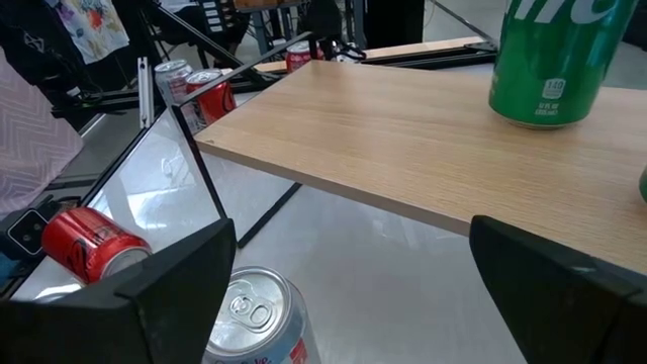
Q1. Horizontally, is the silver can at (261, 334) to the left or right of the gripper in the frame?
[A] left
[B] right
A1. [A] left

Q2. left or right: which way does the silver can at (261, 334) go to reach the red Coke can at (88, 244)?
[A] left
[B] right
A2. [A] left

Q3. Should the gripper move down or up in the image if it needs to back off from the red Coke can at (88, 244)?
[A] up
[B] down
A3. [A] up

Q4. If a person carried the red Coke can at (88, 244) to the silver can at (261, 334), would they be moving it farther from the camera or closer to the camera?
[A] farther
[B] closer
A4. [B] closer

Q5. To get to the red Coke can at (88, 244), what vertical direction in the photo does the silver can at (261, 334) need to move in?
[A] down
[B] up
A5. [B] up

